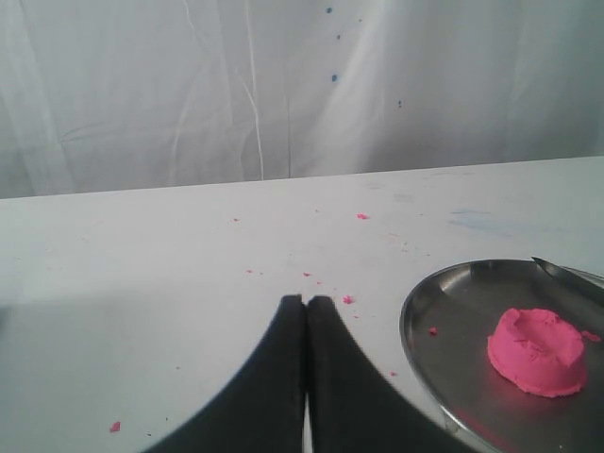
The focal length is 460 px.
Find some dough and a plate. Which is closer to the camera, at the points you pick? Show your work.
Dough: pixel (537, 352), depth ≈ 35.0 cm
Plate: pixel (444, 322), depth ≈ 43.3 cm
Comparison: 35.0 < 43.3
Closer: dough
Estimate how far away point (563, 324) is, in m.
0.376
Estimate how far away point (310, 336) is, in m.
0.093
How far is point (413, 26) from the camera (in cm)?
78.1
